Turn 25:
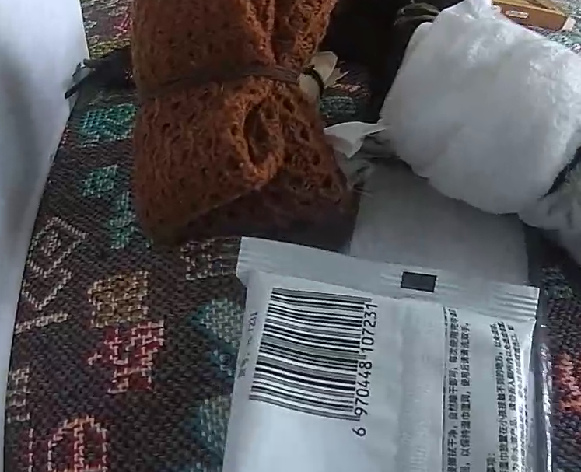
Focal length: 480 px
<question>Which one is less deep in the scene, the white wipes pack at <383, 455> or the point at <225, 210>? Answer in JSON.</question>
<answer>{"result": "white wipes pack at <383, 455>"}</answer>
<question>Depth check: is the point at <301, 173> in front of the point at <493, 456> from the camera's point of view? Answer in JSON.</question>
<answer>{"result": false}</answer>
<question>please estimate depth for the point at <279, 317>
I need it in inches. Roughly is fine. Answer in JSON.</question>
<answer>{"result_in": 5}</answer>
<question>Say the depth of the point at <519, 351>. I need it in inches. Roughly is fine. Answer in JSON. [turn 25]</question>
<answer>{"result_in": 4}</answer>
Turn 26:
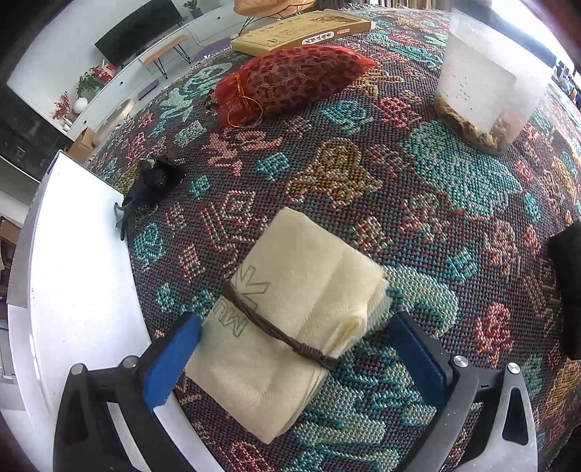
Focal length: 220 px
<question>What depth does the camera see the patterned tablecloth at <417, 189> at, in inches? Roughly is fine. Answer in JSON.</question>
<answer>{"result_in": 5}</answer>
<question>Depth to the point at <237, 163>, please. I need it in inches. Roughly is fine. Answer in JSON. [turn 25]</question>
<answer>{"result_in": 6}</answer>
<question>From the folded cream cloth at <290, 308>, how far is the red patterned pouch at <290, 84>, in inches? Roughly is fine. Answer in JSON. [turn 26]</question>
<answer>{"result_in": 7}</answer>
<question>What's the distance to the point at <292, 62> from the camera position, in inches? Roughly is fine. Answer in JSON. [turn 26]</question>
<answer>{"result_in": 5}</answer>
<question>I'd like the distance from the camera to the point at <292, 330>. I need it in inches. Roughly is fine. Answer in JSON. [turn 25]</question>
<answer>{"result_in": 4}</answer>
